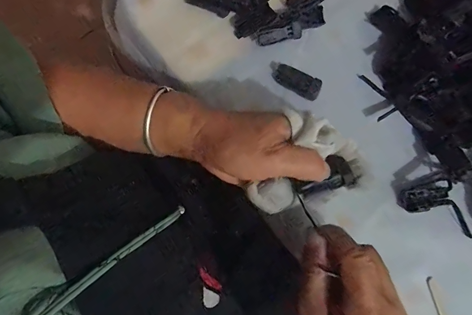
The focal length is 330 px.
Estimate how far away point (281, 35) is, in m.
0.339
